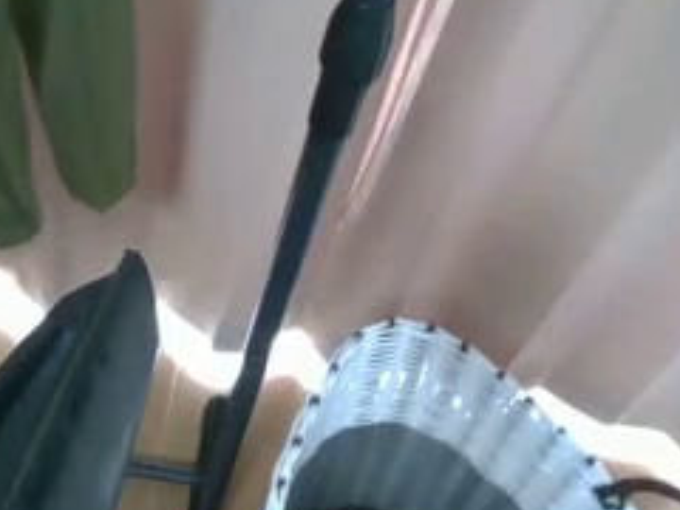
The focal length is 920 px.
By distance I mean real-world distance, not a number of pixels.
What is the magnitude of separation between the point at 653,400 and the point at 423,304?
392 mm

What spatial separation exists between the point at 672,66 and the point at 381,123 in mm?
280

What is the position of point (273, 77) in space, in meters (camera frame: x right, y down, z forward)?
(-0.059, -0.163, 0.892)

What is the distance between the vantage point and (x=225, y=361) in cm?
120.8

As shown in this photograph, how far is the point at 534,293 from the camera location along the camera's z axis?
44.27 inches

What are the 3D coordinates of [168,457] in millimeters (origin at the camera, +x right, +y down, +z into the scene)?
(-204, 247, 1120)

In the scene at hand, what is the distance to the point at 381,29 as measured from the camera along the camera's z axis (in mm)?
480

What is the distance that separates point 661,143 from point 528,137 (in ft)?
0.45

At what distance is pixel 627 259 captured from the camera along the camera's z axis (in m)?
1.05

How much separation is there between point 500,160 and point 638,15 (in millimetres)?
216

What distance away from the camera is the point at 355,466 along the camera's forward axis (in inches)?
38.37

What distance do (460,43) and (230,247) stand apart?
1.379 ft

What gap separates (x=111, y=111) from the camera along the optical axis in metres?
0.75

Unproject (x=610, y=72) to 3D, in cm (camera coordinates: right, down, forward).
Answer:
(24.9, -16.6, 84.1)

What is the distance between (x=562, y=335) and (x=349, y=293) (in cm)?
28.6

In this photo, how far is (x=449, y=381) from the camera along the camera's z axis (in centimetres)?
86.2

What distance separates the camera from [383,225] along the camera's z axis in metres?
1.06

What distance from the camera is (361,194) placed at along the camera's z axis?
1020mm
